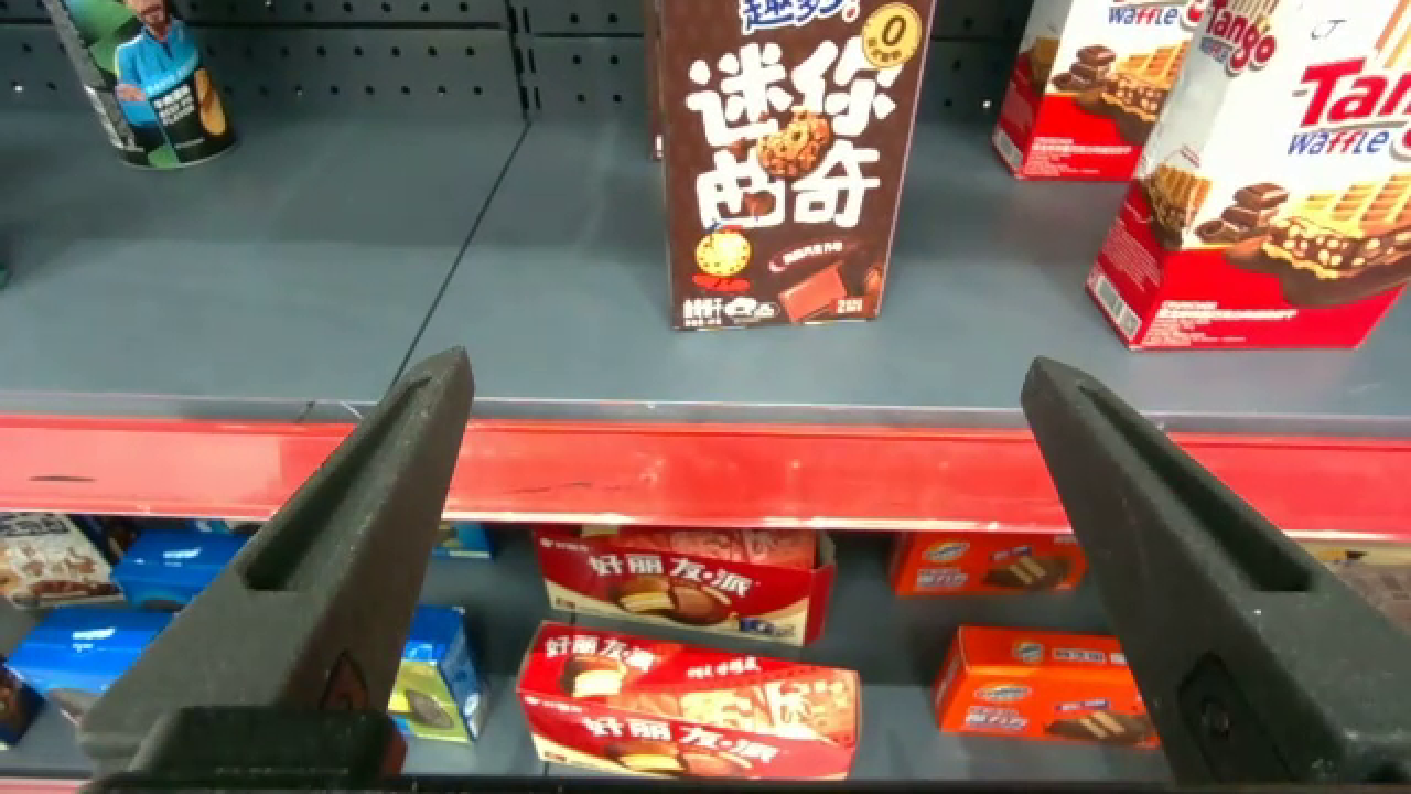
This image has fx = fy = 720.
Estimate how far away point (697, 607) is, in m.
0.61
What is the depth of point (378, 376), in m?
0.28
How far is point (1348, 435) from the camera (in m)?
0.26
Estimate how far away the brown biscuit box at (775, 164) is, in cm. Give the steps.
Physical size ≈ 8.8 cm
Endpoints: (664, 164), (902, 164)
Size in pixels = 902 − 664 = 238 px
Distance = focal length × physical size / size in pixels = 720 × 8.8 / 238 = 26.6 cm
